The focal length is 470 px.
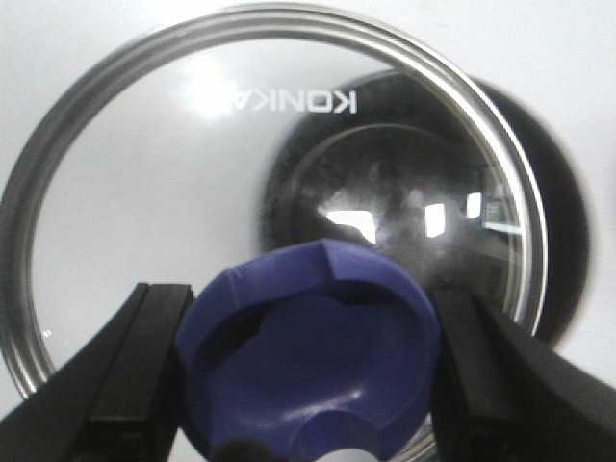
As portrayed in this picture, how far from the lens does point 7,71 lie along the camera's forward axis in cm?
32.3

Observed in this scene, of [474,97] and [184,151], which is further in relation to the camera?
[184,151]

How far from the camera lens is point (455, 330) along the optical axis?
0.316 ft

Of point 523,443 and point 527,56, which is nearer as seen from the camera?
point 523,443

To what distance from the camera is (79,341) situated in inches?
11.55

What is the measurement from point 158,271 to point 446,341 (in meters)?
0.258

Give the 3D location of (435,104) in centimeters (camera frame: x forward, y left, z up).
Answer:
(24.8, -6.6, 5.5)

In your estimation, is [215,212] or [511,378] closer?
[511,378]

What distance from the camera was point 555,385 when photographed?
0.241 feet

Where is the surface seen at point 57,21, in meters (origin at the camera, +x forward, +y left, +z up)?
(0.325, 0.172, 0.128)

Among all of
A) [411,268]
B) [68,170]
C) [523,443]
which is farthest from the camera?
[68,170]

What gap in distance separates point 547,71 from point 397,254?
0.197m

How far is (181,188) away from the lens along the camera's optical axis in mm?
322

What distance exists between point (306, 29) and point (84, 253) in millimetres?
222

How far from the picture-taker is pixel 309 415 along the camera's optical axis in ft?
0.303

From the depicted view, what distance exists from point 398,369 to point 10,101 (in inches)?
13.22

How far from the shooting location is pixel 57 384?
7.6cm

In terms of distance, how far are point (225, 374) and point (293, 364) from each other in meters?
0.013

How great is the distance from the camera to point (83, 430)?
0.227ft

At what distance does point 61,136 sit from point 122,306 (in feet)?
0.290

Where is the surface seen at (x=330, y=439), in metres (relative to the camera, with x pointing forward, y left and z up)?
(0.086, -0.004, -0.041)

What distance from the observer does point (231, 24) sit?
0.171 metres

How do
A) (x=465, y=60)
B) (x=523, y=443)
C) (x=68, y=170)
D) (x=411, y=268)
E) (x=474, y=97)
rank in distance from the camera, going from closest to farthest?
(x=523, y=443), (x=474, y=97), (x=411, y=268), (x=68, y=170), (x=465, y=60)
